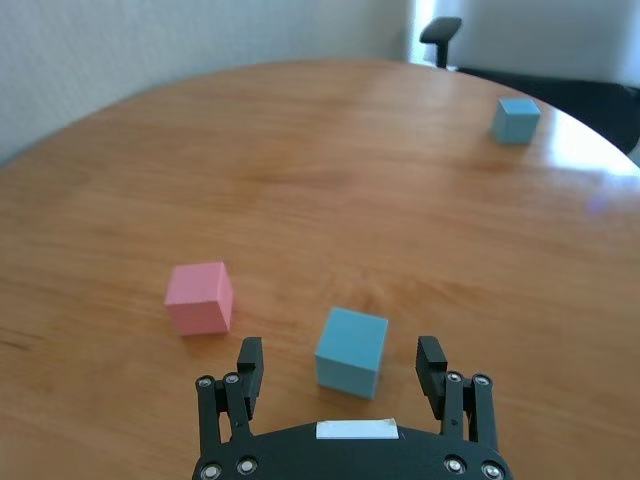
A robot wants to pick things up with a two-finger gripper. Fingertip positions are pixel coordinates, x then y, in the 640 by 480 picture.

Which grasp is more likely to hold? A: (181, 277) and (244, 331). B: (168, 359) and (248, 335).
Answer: A

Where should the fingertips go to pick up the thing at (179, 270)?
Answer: [[162, 310], [247, 304]]

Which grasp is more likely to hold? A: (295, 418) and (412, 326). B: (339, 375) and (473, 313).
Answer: A

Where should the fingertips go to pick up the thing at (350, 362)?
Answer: [[305, 348], [402, 374]]

